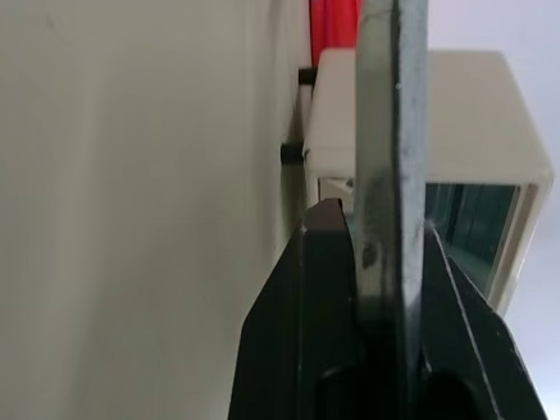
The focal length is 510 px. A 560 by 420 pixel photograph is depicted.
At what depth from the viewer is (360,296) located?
6.3 centimetres

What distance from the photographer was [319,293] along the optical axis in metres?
0.065

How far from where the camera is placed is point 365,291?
0.063 metres

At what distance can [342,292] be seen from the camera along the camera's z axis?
6.6 centimetres

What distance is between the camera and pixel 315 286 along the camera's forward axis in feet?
0.218

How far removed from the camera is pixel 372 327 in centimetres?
6.1

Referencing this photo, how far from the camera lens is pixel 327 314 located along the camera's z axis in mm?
63

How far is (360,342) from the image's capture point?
61mm
